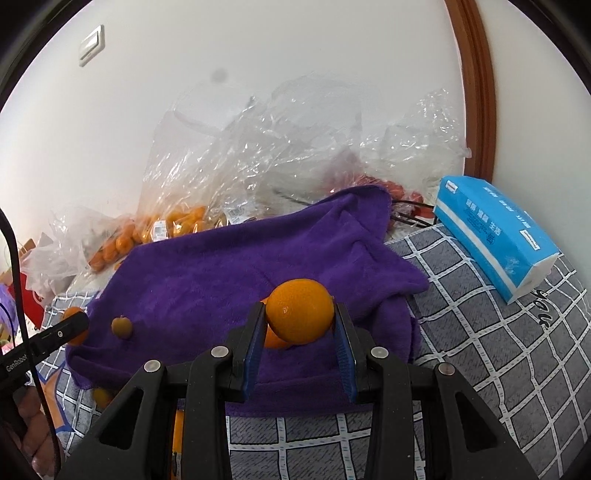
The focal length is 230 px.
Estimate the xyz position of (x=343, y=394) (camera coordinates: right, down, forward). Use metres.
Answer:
(0.026, 0.086, 0.115)

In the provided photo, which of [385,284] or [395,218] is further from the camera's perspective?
[395,218]

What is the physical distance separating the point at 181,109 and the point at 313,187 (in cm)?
29.4

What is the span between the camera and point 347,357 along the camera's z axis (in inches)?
3.05

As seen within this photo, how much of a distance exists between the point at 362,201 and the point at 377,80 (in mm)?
252

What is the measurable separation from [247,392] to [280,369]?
98 millimetres

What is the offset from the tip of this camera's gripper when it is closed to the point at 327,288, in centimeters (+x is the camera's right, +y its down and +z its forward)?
(2.4, -0.3, 7.1)

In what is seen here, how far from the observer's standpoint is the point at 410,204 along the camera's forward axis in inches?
11.21

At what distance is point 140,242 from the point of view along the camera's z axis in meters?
0.382

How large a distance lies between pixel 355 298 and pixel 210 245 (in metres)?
0.203

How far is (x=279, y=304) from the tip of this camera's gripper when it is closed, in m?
0.028

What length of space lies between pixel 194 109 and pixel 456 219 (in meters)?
0.440

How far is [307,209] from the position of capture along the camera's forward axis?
10.86 inches

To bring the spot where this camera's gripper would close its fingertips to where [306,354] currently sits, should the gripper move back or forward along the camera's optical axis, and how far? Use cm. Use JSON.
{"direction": "forward", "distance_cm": 3.2}

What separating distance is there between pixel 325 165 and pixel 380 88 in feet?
0.750

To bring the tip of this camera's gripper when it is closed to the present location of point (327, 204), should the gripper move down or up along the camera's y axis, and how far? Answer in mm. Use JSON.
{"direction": "up", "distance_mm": 94}

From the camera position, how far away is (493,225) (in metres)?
0.154

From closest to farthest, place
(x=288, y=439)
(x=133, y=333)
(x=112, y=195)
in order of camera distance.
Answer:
(x=288, y=439)
(x=133, y=333)
(x=112, y=195)

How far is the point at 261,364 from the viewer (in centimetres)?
16.1

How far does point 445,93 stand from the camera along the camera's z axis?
306 millimetres

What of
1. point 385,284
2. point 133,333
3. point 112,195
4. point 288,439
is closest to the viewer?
point 288,439

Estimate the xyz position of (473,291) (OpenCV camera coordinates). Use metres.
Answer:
(0.158, 0.037, 0.161)

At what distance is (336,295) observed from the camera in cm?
18.7

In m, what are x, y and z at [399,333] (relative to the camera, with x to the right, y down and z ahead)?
(0.065, 0.054, 0.132)

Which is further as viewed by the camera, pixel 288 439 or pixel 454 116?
pixel 454 116

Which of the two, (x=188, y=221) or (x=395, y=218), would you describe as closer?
(x=395, y=218)

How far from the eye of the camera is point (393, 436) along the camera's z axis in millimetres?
40
